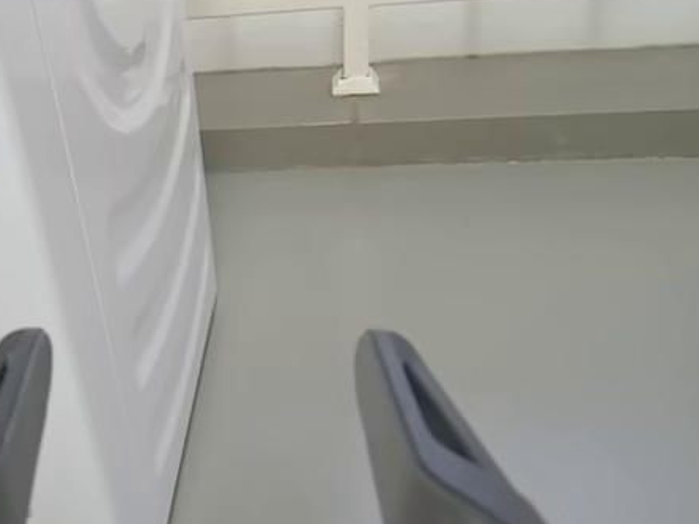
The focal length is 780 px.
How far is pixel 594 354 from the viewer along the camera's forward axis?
88.1 cm

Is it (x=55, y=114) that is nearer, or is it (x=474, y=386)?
(x=55, y=114)

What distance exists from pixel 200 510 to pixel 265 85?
873 millimetres

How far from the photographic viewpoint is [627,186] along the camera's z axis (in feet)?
3.912

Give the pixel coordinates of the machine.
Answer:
[189,334]

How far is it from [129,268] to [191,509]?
26.3 cm

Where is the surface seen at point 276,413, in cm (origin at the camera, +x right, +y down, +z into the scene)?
(-7.7, 15.5, 79.2)

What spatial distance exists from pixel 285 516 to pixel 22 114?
1.504 feet

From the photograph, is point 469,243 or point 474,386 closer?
point 474,386

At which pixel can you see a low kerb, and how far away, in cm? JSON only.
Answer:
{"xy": [591, 120], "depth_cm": 123.5}

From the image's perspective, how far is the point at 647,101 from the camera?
1265mm

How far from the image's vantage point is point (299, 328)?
2.997ft

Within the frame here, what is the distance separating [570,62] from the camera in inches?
56.17

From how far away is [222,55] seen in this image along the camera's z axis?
1.393 meters

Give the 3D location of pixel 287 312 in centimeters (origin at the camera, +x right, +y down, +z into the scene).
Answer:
(-7.8, 6.1, 94.1)

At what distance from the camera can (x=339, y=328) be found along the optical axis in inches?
35.97

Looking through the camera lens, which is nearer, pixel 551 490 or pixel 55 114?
pixel 55 114

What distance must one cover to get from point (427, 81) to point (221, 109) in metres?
0.347

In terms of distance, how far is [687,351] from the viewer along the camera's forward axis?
0.887 meters
